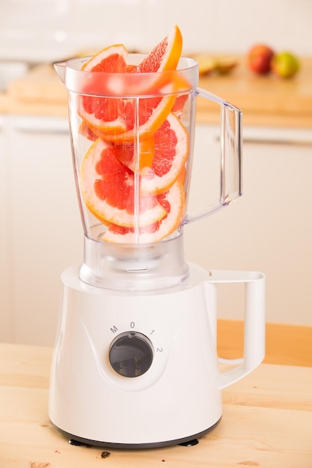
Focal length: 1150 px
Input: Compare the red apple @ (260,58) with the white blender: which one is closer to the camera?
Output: The white blender is the nearer one.
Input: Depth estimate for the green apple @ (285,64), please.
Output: The camera is 2.66 m from the green apple @ (285,64).
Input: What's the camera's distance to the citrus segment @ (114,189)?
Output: 1.16 m.
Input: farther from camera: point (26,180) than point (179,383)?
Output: Yes
